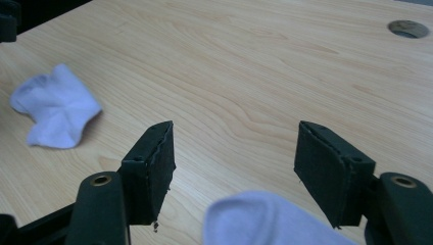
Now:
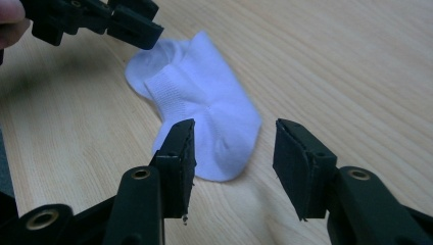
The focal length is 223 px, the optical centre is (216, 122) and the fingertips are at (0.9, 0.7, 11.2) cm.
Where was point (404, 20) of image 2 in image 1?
[201, 37]
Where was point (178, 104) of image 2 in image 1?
[44, 110]
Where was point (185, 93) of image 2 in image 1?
[47, 102]
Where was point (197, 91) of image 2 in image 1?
[56, 99]
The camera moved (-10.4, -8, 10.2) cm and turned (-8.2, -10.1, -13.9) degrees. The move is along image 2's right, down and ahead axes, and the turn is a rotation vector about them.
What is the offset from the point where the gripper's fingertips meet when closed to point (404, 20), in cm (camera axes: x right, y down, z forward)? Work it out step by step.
In image 1: (201, 37)
Lens distortion: small
With the camera's turn undone = (201, 37) rotated by (8.2, 10.1, 13.9) degrees = (267, 1)
Parallax in x = 267 - 404 = -137 px
Pixels from centre = 267 - 216 = 51 px
Depth = (focal length * move right - pixels from centre * move ahead) / parallax = (223 * (-10.4) - 51 * 10.2) / (-137) = (-2319.2 - 520.2) / (-137) = -2839.4 / (-137) = 20.7 cm
Right of the camera ~ 17.7 cm
Down from the camera ~ -9.5 cm
From the fingertips = (right, down, depth) - fingertips = (17.7, -9.5, 20.7) - (0.9, 0.7, 11.2) = (16.8, -10.2, 9.5) cm
If I closed now, would that point be between the fingertips? no
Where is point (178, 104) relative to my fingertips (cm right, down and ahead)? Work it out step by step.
In image 1: (44, 110)
Lens distortion: small
With the camera's turn undone = (44, 110) rotated by (8.2, 10.1, 13.9) degrees = (106, 47)
Parallax in x = 106 - 178 = -72 px
Pixels from centre = 106 - 216 = -110 px
Depth = (focal length * move right - pixels from centre * move ahead) / parallax = (223 * (-10.4) - (-110) * 10.2) / (-72) = (-2319.2 - (-1122)) / (-72) = -1197.2 / (-72) = 16.6 cm
Right of the camera = (x - centre x) * depth / focal length = (178 - 216) * 16.6 / 223 = -2.8 cm
Down from the camera = (y - centre y) * depth / focal length = (104 - 122) * 16.6 / 223 = -1.3 cm
From the fingertips = (right, down, depth) - fingertips = (-2.8, -1.3, 16.6) - (0.9, 0.7, 11.2) = (-3.7, -2.0, 5.4) cm
If I closed now, would that point be between the fingertips? no
